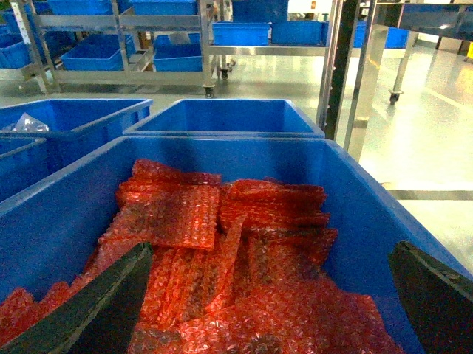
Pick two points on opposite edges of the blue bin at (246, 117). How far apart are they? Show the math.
True size ≈ 34.6 cm
Edge pixels: (150, 116), (310, 118)
Size in the image = √((310 - 150)² + (118 - 116)²) = 160 px
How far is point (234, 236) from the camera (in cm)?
33.5
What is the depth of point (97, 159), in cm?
38.7
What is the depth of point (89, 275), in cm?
27.8
